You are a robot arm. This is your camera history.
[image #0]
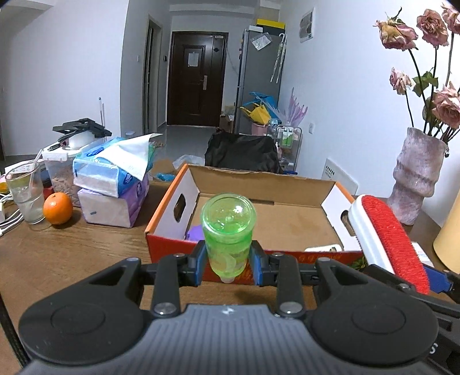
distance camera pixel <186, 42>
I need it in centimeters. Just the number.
352.0

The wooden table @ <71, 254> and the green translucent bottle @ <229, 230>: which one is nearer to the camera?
green translucent bottle

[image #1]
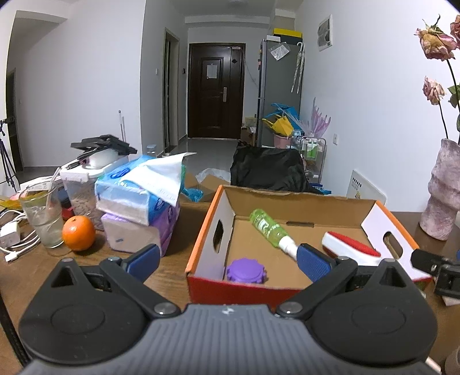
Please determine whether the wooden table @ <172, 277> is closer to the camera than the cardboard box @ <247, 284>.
no

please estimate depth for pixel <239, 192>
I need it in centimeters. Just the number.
39.4

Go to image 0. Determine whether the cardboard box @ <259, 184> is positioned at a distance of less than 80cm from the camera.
yes

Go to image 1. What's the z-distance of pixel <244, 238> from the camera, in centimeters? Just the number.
36.3

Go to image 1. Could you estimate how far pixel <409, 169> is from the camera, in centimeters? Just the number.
72.7

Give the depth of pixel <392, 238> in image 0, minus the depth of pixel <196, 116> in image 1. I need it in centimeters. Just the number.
-416.0

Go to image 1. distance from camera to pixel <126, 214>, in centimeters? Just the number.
27.8

